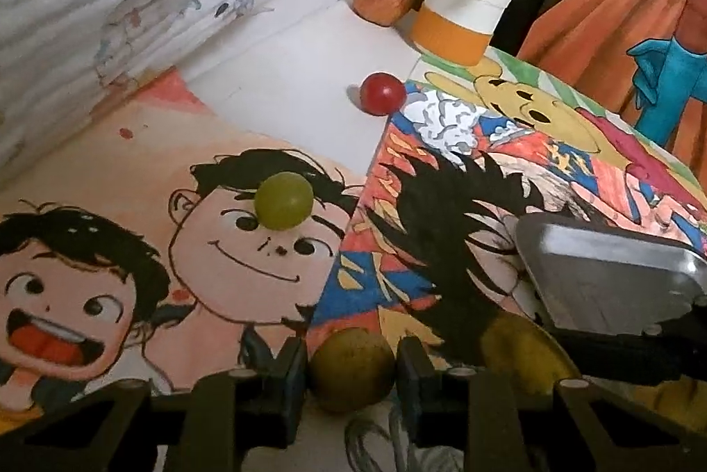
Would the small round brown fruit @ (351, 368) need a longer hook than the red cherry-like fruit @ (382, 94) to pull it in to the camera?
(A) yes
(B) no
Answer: B
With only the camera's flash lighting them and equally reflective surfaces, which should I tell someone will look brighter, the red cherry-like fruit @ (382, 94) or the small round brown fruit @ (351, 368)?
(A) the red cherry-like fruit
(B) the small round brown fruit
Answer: B
